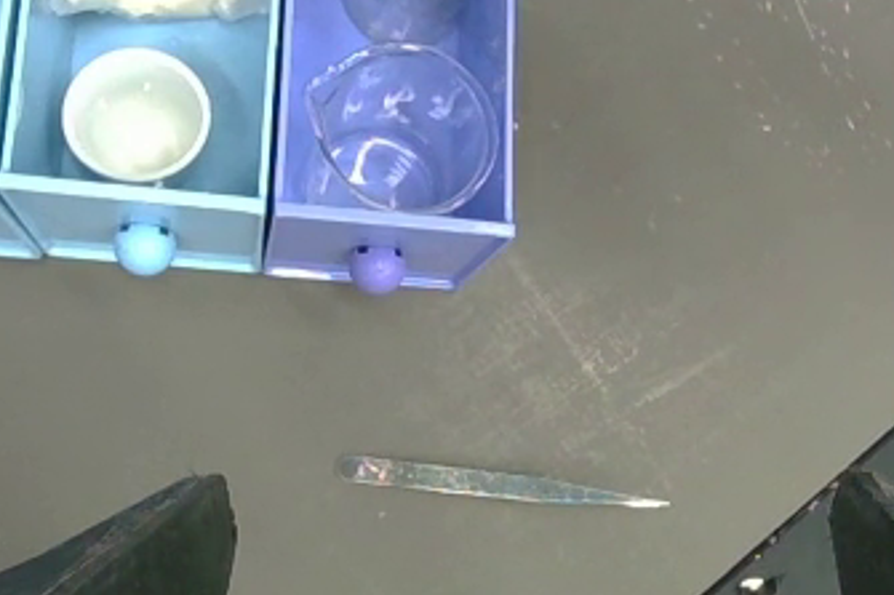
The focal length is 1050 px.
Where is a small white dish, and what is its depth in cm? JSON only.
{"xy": [137, 110], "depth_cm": 34.2}
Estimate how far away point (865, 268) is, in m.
0.449
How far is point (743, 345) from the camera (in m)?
0.427
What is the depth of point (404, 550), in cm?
37.8
